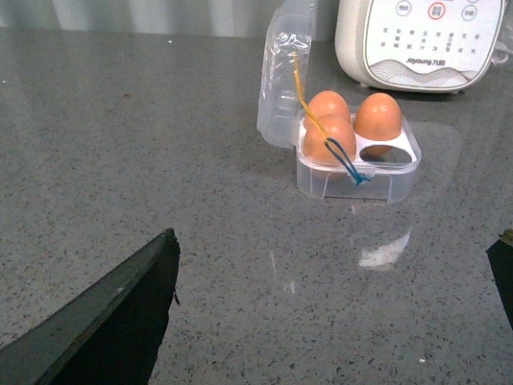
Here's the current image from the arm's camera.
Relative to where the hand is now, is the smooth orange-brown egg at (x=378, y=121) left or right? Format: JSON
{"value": "right"}
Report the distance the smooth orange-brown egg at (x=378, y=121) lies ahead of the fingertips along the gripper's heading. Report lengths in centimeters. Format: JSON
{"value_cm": 22.3}
